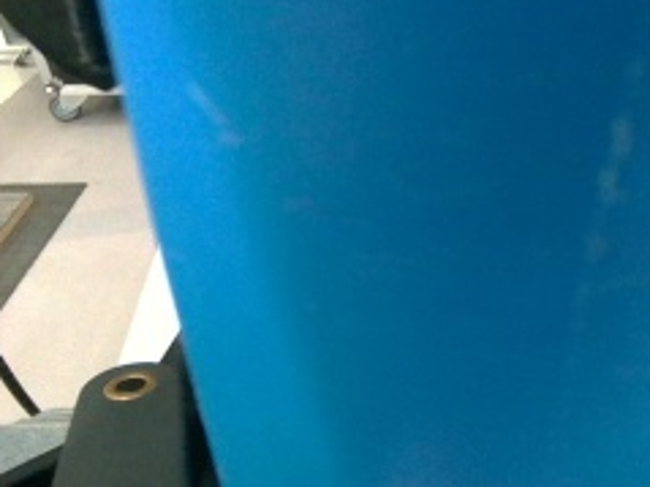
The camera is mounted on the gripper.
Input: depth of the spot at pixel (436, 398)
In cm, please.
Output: 5.3cm
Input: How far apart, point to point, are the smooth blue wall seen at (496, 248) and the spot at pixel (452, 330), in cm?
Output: 0.8cm
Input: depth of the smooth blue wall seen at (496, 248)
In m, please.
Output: 0.045m
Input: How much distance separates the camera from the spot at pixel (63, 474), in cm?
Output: 6.7cm
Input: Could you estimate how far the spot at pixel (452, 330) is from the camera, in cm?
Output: 4.9cm
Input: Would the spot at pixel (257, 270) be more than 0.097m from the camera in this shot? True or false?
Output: false
